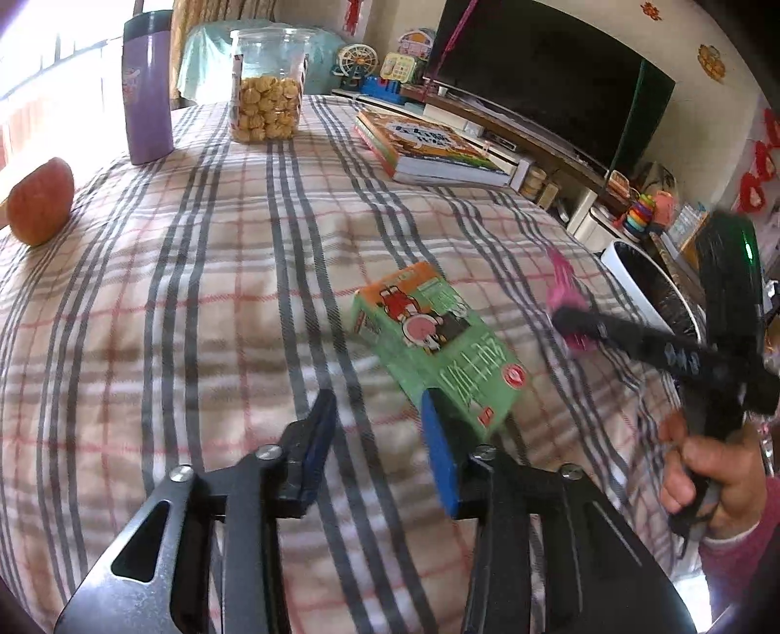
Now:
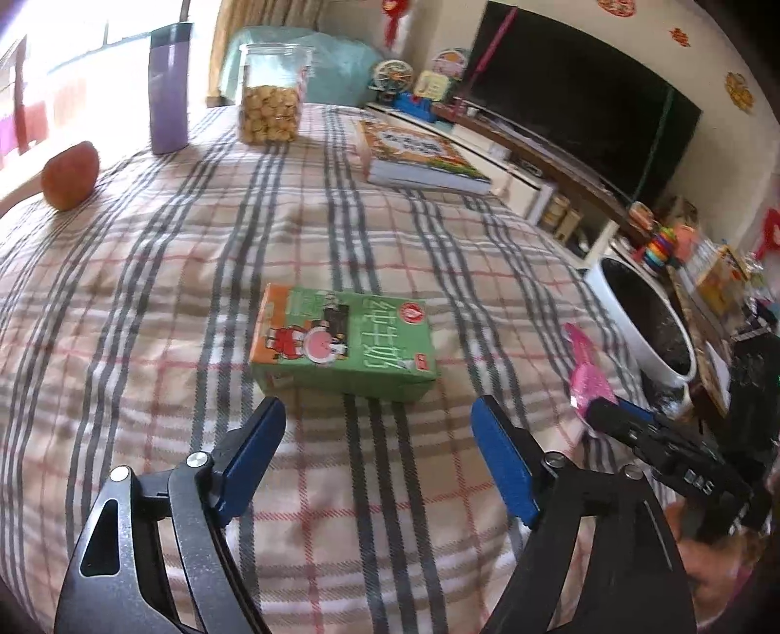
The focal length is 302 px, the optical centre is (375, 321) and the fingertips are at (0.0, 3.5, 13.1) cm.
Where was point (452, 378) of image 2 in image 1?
[543, 389]
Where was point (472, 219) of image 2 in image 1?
[508, 217]
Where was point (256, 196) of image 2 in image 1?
[283, 206]
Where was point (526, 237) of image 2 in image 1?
[554, 231]
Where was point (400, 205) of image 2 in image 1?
[442, 207]
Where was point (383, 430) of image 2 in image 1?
[508, 454]
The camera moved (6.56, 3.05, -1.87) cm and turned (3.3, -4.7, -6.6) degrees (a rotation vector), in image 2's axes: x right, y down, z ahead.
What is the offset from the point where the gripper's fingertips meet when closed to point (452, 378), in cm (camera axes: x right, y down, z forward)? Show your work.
Match in image 1: (543, 389)
Lens distortion: too large to triangulate
Depth ≈ 16.8 cm
Right of the camera ≈ 4.5 cm
Down from the camera ≈ 3.3 cm
Offset = (right, down, depth) - fingertips = (4.5, 3.3, 16.8) - (0.0, 3.5, 13.1) = (4.5, -0.2, 3.7) cm
Between the fingers? no
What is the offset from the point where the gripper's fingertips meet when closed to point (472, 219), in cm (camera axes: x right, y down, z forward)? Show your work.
Match in image 1: (508, 217)
Lens distortion: too large to triangulate
Depth ≈ 28.0 cm
Right of the camera ≈ 9.8 cm
Down from the camera ≈ -10.2 cm
Offset = (right, down, depth) - fingertips = (9.8, -10.2, 28.0) - (0.0, 3.5, 13.1) = (9.8, -13.7, 14.9) cm
Between the fingers? no
